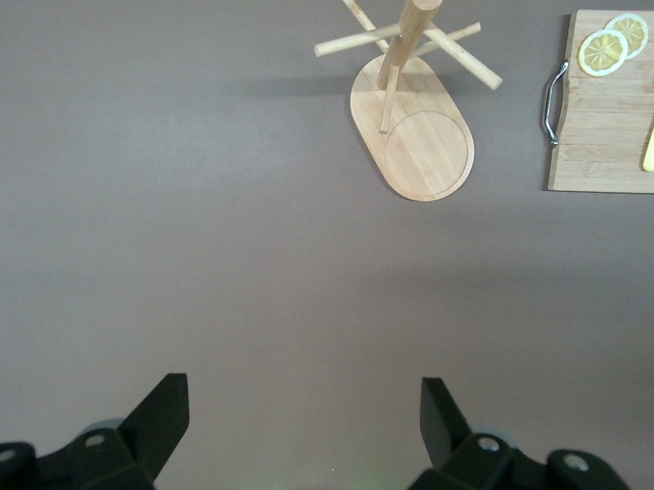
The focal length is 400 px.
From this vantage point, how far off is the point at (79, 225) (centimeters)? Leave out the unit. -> 61.4
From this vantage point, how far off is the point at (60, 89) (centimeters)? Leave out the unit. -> 57.5
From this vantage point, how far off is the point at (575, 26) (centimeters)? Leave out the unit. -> 52.7
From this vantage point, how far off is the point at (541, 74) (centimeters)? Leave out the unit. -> 55.4
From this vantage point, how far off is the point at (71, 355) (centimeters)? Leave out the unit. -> 65.7
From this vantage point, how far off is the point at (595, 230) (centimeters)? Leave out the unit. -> 59.4
